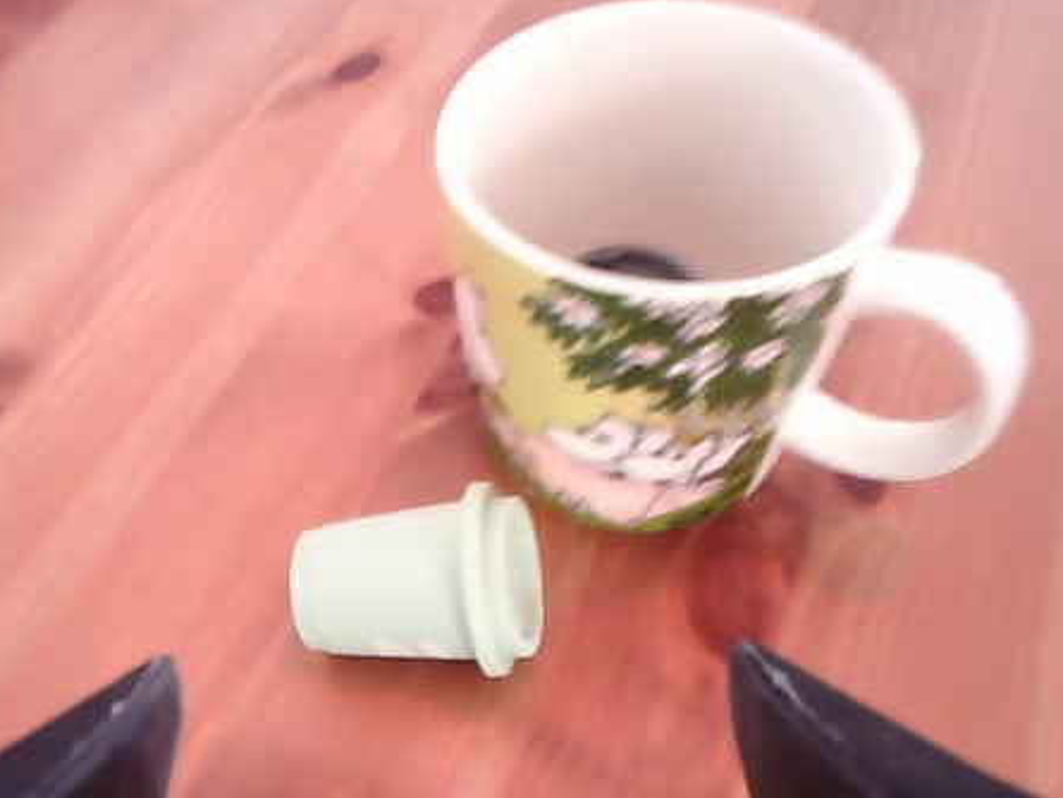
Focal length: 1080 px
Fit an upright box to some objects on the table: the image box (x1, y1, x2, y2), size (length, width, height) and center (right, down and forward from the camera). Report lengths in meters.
1. light green plastic cup: [289, 483, 545, 679], [0.047, 0.029, 0.035], [-0.022, 0.039, 0.203] m

